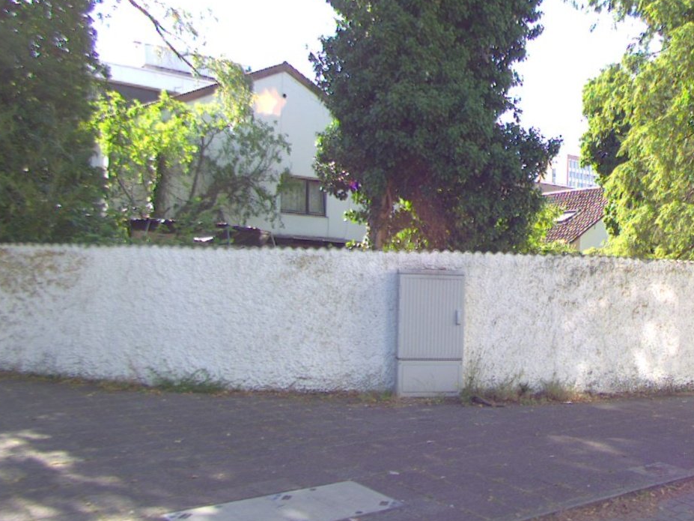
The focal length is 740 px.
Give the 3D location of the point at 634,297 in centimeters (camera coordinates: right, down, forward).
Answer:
(368, 44, 908)

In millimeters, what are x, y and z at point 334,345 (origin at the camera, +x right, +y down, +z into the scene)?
(-125, 936, 8702)

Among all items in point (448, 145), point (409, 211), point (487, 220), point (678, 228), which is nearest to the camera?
point (448, 145)

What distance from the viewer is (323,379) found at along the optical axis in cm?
872

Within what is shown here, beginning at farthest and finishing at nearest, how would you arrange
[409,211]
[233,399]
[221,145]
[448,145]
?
[221,145] > [409,211] > [448,145] > [233,399]

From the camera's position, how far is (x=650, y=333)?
915cm

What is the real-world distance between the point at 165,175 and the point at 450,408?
57.9ft

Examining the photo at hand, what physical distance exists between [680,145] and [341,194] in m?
9.03

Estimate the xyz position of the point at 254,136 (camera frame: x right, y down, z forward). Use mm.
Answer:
(-2576, -3449, 22796)

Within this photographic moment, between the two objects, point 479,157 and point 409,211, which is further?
point 409,211

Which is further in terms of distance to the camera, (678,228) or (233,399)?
(678,228)

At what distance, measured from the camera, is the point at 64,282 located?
9526 mm

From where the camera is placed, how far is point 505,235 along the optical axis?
9.41m

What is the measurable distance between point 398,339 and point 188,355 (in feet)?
8.03

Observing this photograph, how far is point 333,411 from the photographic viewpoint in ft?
24.4

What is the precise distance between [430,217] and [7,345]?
566cm

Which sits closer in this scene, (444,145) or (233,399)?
(233,399)

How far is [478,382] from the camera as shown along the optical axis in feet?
28.5

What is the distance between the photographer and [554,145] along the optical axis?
870 centimetres

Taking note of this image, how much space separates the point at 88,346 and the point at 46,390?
83cm

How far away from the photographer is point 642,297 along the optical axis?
9.11m

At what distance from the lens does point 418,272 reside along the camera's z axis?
836 centimetres

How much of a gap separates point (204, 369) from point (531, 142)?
4639mm
